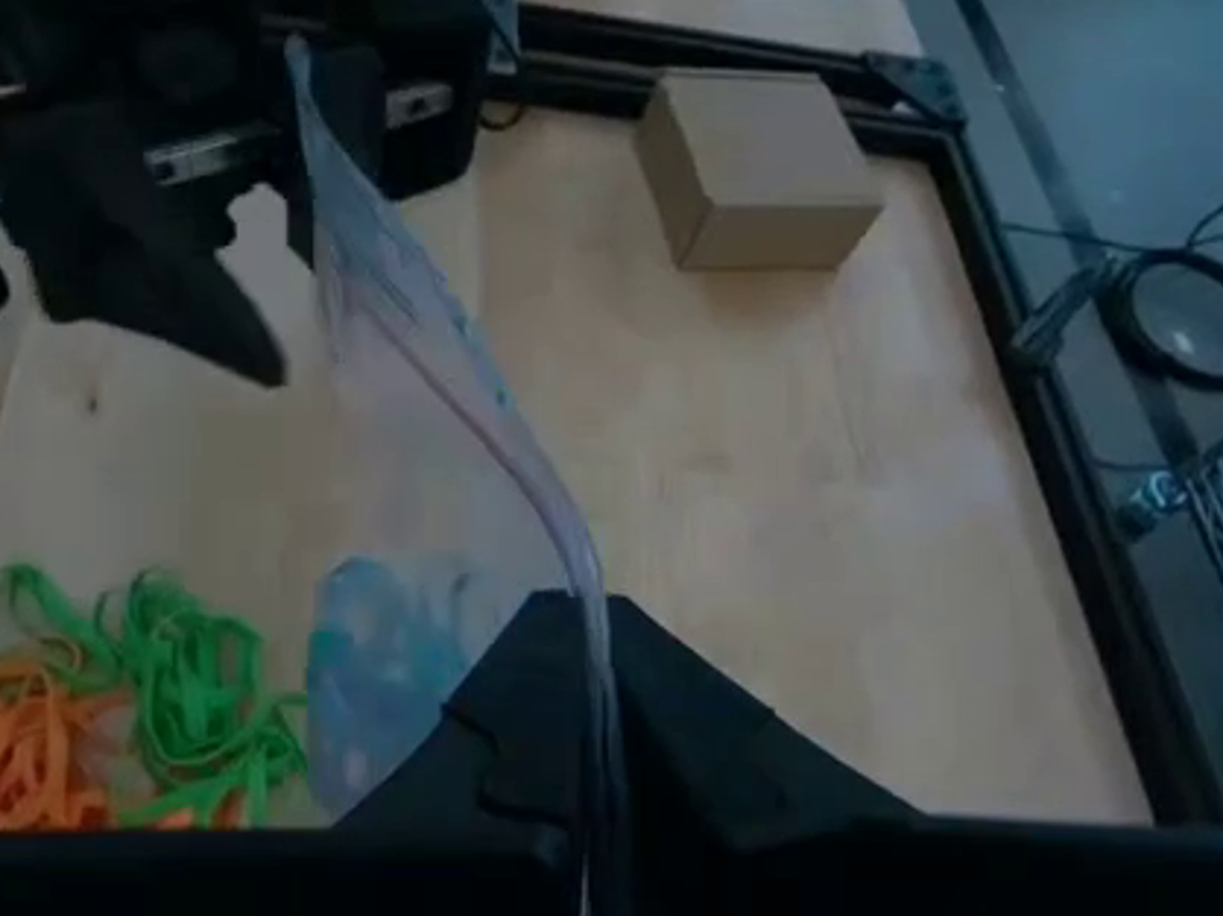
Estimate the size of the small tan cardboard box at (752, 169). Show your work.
True span ≈ 12.4 cm
Endpoints: (645, 169), (867, 169)
Span in pixels = 867 - 645 = 222 px
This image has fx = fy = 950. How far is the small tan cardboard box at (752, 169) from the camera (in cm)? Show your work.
Depth = focal length · true span / span in pixels = 950 · 12.4 / 222 = 53.1 cm
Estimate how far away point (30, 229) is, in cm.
23.3
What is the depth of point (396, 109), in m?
0.291
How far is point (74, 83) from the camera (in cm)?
24.6
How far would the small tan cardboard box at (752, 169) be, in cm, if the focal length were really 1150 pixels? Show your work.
Depth = focal length · true span / span in pixels = 1150 · 12.4 / 222 = 64.2 cm
